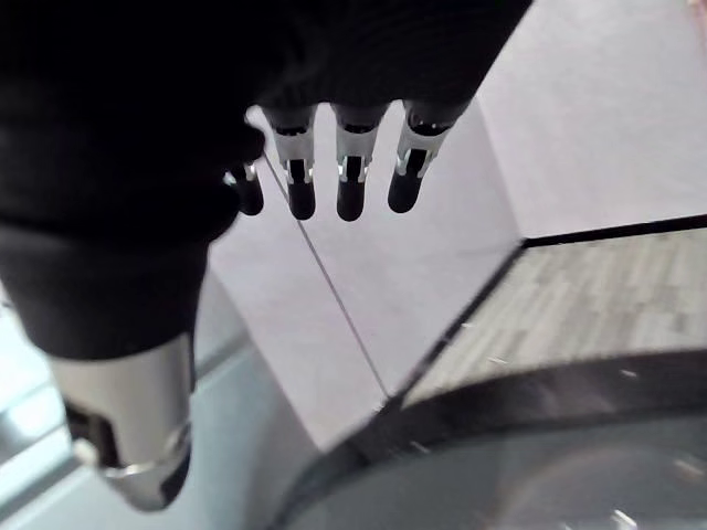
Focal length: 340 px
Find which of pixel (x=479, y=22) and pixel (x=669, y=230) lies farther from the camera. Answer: pixel (x=669, y=230)
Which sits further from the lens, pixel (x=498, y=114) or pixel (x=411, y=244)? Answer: pixel (x=498, y=114)
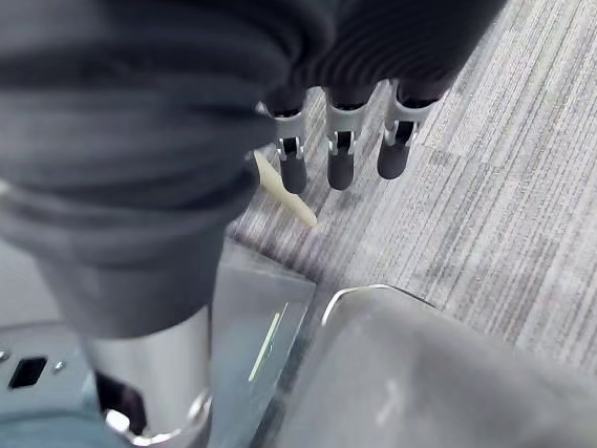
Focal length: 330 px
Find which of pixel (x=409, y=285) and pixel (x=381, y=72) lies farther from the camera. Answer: pixel (x=409, y=285)
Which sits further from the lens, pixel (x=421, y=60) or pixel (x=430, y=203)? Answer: pixel (x=430, y=203)
